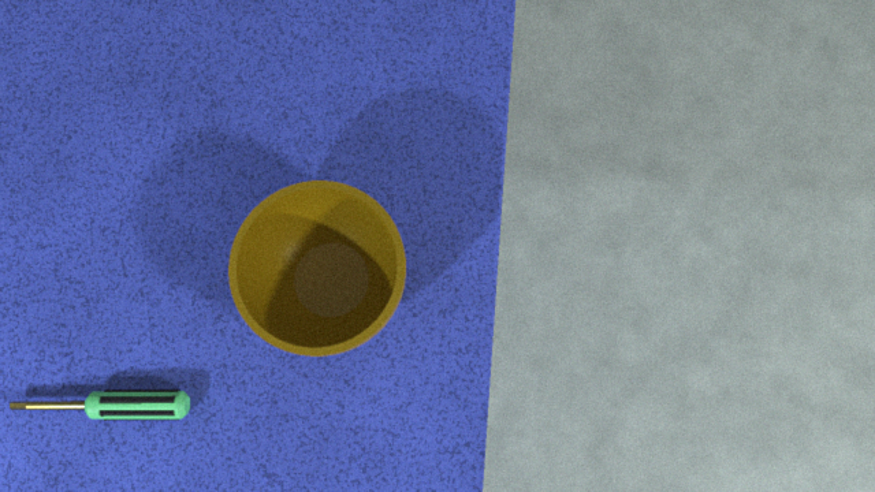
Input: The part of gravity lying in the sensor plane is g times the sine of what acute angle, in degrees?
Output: 11
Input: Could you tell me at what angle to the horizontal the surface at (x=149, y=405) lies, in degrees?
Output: 4
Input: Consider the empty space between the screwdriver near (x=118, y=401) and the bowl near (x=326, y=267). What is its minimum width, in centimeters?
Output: 6.4
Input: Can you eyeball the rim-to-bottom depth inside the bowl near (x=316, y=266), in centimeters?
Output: 4.8
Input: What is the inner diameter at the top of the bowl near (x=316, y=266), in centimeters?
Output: 8.8
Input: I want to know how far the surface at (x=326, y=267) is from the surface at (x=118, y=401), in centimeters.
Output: 14.0
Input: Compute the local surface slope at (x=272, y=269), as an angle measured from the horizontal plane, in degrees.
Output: 52
